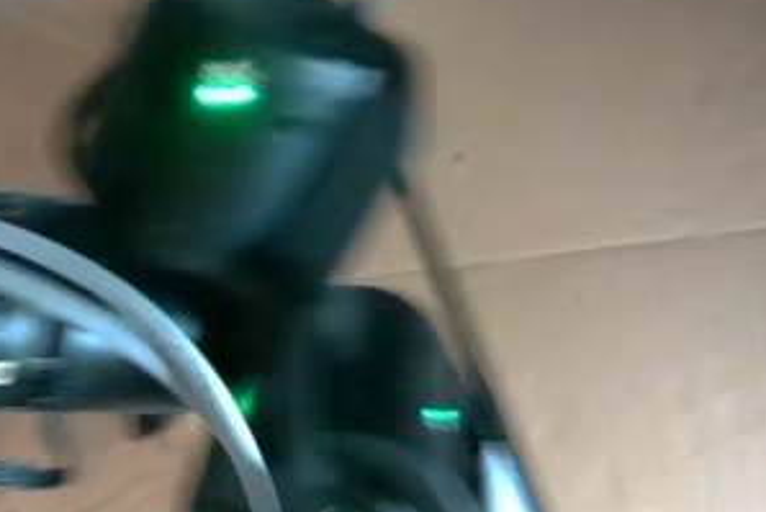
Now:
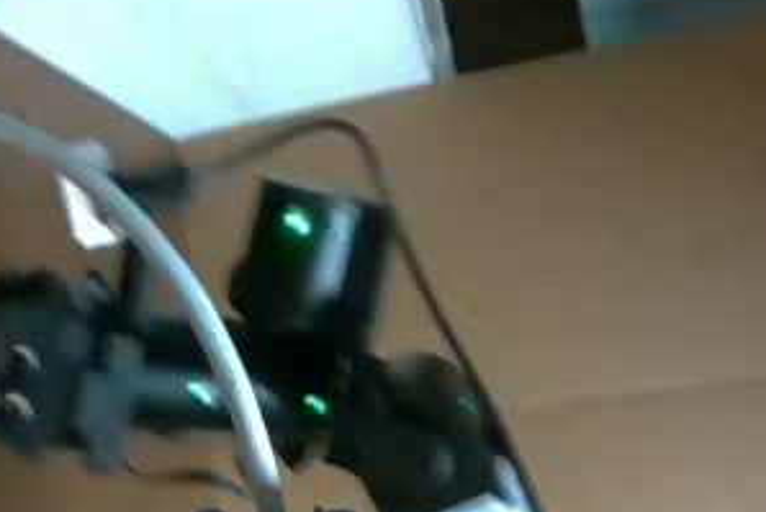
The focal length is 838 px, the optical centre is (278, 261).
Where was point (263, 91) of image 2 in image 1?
out of view
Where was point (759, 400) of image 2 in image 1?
[753, 253]
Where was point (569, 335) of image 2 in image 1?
[556, 184]
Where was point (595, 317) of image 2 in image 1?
[585, 165]
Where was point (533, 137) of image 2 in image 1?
out of view
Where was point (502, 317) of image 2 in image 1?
[486, 164]
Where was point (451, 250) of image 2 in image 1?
[433, 91]
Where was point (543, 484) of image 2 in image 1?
[521, 340]
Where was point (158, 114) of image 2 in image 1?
out of view
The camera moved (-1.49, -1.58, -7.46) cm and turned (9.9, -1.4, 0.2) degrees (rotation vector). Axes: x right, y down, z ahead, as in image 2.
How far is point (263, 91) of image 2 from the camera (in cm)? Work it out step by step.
Match in image 1: out of view, so can't triangulate
Depth ~ 102.7 cm
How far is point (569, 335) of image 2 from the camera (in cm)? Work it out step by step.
Match in image 1: (556, 184)
Lens distortion: small
Without the rotation = (556, 184) rotated by (-9.9, 1.4, -0.2) degrees = (579, 328)
Disparity in x = 579 - 569 = 10 px
Pixels from centre = 579 - 278 = 301 px
Depth = (focal length * move right - pixels from centre * move ahead) / disparity = (838 * (-1.49) - 301 * (-7.46)) / 10 = (-1248.62 - (-2245.46)) / 10 = 996.84 / 10 = 99.7 cm
